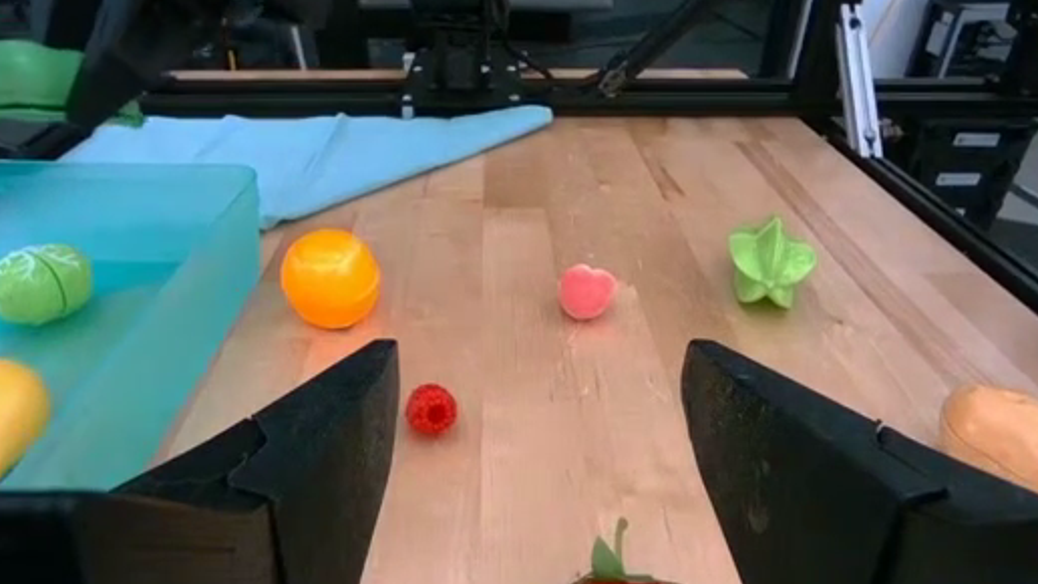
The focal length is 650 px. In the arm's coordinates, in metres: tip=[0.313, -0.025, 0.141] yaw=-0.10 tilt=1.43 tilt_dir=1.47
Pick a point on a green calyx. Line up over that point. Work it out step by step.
Green calyx: at (608, 572)
Where the gripper would land: below the picture
Error right in the picture ≈ 0.032 m
Error up in the picture ≈ 0.054 m
Picture right, in the arm's axes = (cos(yaw), sin(yaw)) = (cos(-0.10), sin(-0.10)) = (0.995, -0.100)
Picture up, in the arm's axes = (-sin(yaw), cos(yaw)) = (0.100, 0.995)
Move = error right * picture right + error up * picture up = 0.032 * (0.995, -0.100) + 0.054 * (0.100, 0.995) = (0.037, 0.051) m
Target = tip + move = (0.313, -0.025) + (0.037, 0.051) = (0.350, 0.026) m
Length of the move = sqrt(0.037^2 + 0.051^2) = 0.063 m
Lined up to begin with (within 0.02 m)? 0.063 >= 0.02, so no
